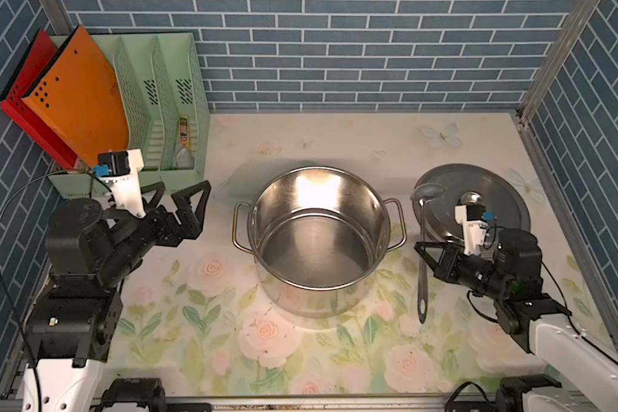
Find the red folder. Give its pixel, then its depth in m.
(43, 49), 0.917 m
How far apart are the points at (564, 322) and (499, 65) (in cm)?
73.5
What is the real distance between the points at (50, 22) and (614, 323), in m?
1.382
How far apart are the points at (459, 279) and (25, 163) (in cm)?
87.1
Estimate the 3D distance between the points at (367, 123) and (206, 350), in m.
0.697
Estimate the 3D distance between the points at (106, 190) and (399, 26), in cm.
77.1
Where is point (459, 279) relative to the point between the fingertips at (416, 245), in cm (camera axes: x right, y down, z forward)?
5.0, 4.0, -9.1
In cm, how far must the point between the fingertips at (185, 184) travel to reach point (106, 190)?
13.7
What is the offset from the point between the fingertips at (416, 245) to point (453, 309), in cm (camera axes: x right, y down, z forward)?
8.2, 13.5, 2.9
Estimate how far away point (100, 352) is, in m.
0.482
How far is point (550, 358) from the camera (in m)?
0.585
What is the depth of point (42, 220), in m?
0.967
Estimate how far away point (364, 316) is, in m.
0.873
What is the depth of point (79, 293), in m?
0.505
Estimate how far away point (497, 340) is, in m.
0.851
